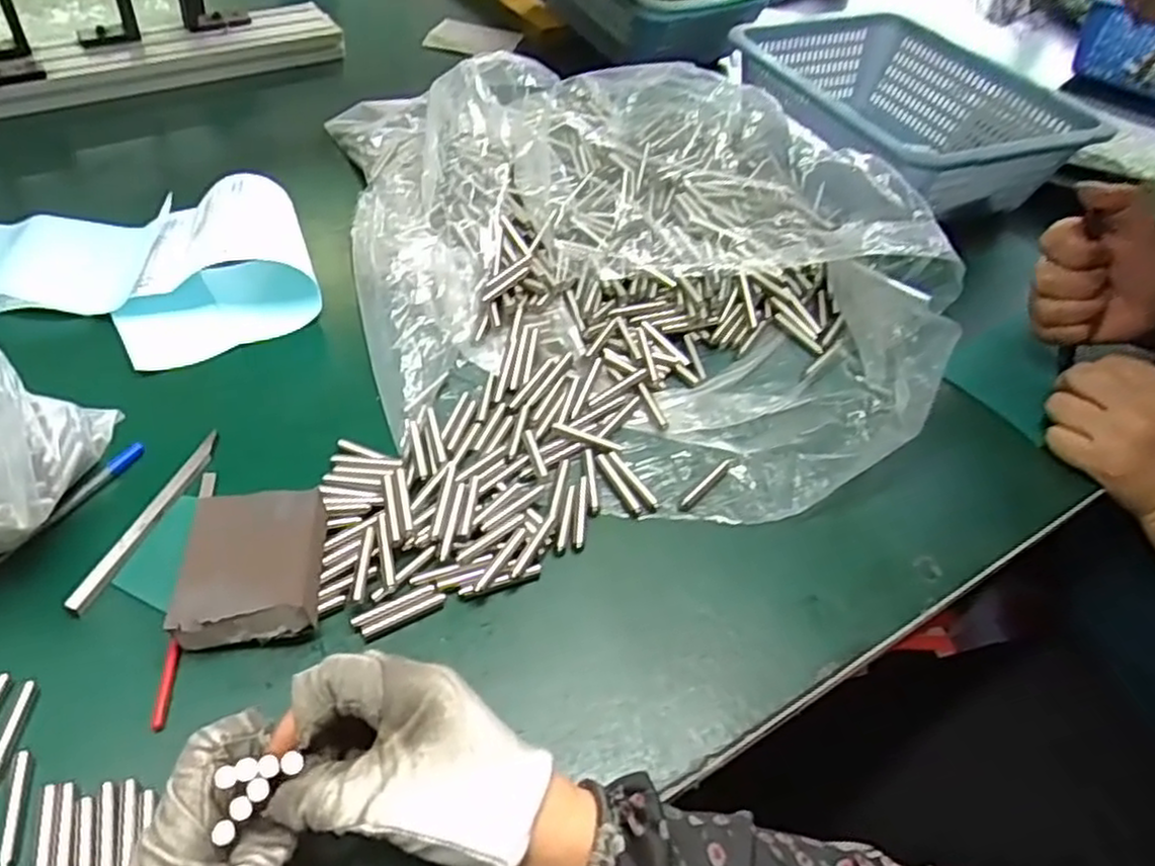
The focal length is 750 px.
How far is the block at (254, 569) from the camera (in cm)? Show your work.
Edge pixels: (179, 569), (321, 569)
True size ≈ 7.7 cm
Apparent size = 321 - 179 = 142 px
Depth = focal length * true size / apparent size = 750 * 7.7 / 142 = 40.7 cm
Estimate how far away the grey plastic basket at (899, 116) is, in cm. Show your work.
Edge pixels: (735, 28), (1049, 180)
True size ≈ 34.0 cm
Apparent size = sqrt((1049 - 735)^2 + (180 - 28)^2) = 349 px
Depth = focal length * true size / apparent size = 750 * 34.0 / 349 = 73.1 cm
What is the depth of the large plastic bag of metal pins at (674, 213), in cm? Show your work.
Edge pixels: (355, 287), (962, 287)
True size ≈ 45.2 cm
Apparent size = 962 - 355 = 607 px
Depth = focal length * true size / apparent size = 750 * 45.2 / 607 = 55.8 cm
